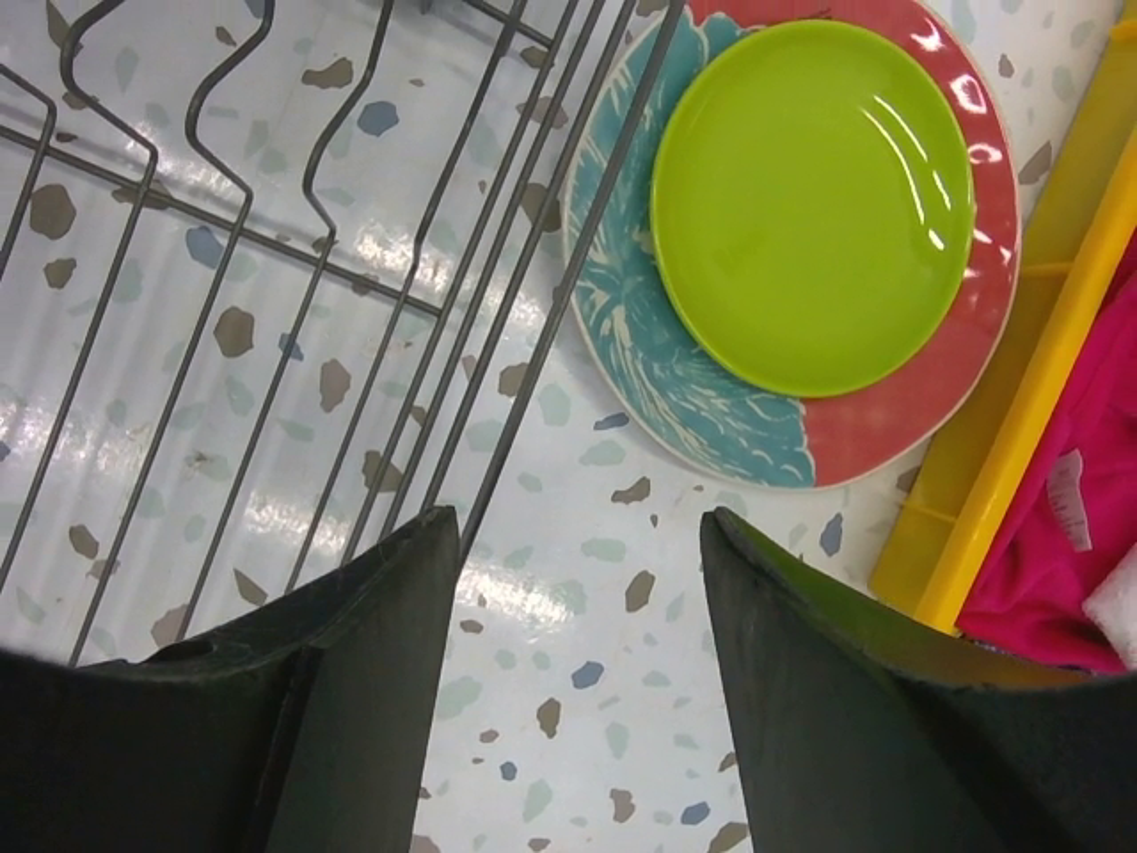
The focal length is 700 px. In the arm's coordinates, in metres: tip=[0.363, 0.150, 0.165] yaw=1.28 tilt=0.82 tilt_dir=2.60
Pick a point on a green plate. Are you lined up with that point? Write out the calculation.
Green plate: at (814, 205)
Spot straight below the gripper: (488, 448)
Error right in the picture ≈ 0.141 m
Error up in the picture ≈ 0.105 m
Picture right, in the arm's axes = (cos(yaw), sin(yaw)) = (cos(1.28), sin(1.28)) = (0.287, 0.958)
Picture up, in the arm's axes = (-sin(yaw), cos(yaw)) = (-0.958, 0.287)
Move = error right × picture right + error up × picture up = 0.141 × (0.287, 0.958) + 0.105 × (-0.958, 0.287) = (-0.060, 0.165) m
Goal = tip + move = (0.363, 0.150) + (-0.060, 0.165) = (0.303, 0.315) m
Length of the move = √((-0.060)² + 0.165²) = 0.176 m
Lined up (within 0.02 m)? 0.176 ≥ 0.02, so no
